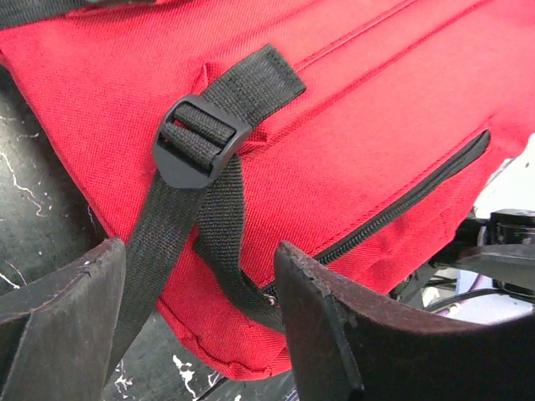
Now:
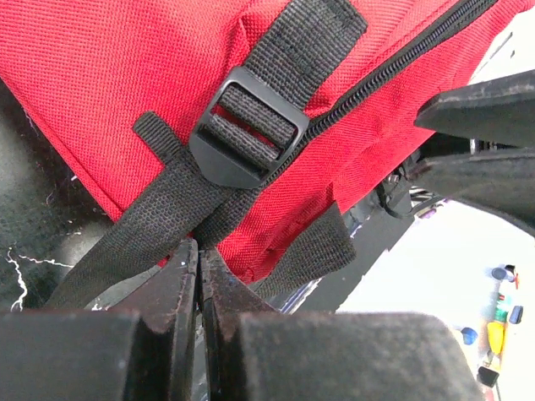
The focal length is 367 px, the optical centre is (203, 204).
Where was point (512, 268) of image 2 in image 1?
out of view
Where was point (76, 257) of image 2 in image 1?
hidden
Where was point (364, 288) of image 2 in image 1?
hidden
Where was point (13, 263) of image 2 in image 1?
hidden
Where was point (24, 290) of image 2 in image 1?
hidden
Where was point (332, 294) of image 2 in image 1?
hidden
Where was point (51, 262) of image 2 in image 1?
hidden
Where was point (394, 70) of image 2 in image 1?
[380, 224]
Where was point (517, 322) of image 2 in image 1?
out of view
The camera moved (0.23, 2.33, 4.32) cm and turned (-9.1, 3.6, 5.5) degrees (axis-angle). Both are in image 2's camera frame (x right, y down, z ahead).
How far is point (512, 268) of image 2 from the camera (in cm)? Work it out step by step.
In image 1: out of view, so can't triangulate
Depth ≈ 63.9 cm
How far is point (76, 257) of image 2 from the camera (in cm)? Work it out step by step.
In image 1: hidden, so can't triangulate
Depth ≈ 21.9 cm
